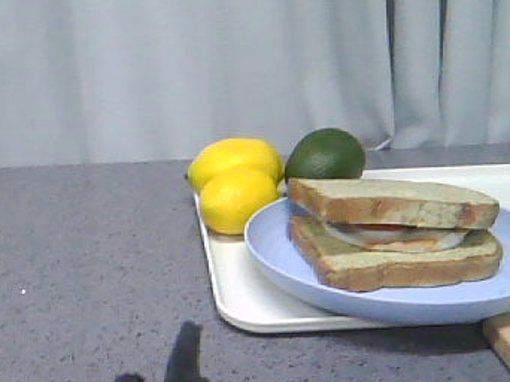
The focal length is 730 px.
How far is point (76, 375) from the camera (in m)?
0.472
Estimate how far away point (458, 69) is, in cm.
78.8
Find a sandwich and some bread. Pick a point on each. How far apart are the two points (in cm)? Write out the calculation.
Sandwich: pixel (369, 235), depth ≈ 54.2 cm
Bread: pixel (345, 266), depth ≈ 51.7 cm
Gap across the image ≈ 3.3 cm
Depth gap = 54.2 − 51.7 = 2.5 cm
Straight-line distance = √(gap across the image² + depth gap²) = √(3.3² + 2.5²) = 4.1 cm
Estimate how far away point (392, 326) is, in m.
0.504
